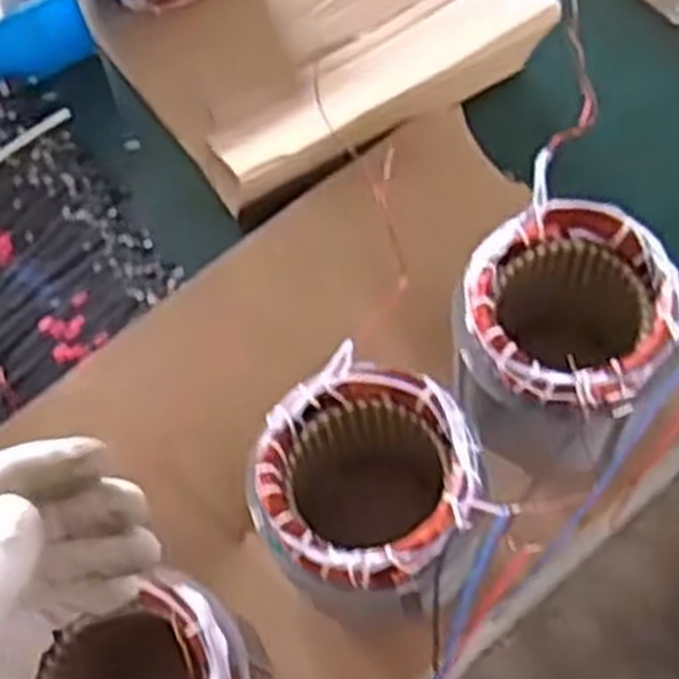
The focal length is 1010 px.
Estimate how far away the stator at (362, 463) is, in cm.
69.1
